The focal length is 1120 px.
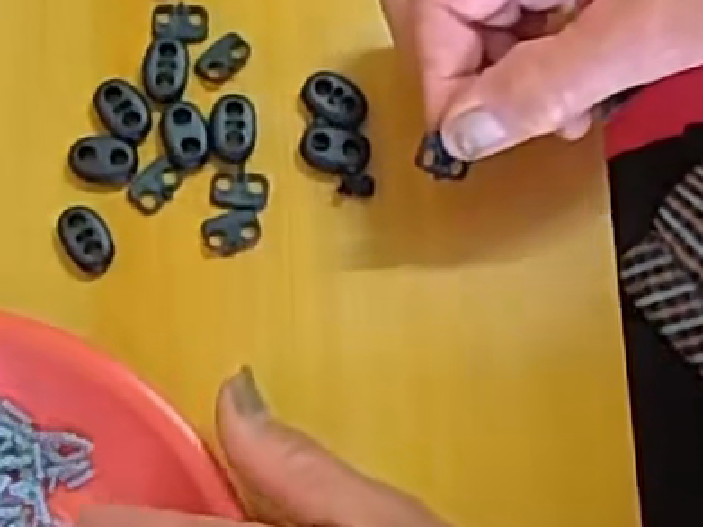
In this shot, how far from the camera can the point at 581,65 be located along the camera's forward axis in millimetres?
311

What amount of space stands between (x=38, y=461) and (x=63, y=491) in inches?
0.51

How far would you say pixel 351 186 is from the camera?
366 mm

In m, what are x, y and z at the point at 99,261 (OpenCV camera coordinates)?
(-0.080, -0.001, 0.349)

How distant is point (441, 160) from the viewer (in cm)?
33.1

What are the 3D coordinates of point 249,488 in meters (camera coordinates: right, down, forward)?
(-0.028, 0.061, 0.301)

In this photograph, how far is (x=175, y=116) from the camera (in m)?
0.361

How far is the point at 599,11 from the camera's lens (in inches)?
12.29

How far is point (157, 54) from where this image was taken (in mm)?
366

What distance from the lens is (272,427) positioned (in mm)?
312

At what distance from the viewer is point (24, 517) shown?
0.325 metres

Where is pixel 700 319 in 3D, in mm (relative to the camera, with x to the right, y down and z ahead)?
(125, 22, 433)

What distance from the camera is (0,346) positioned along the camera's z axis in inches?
12.68
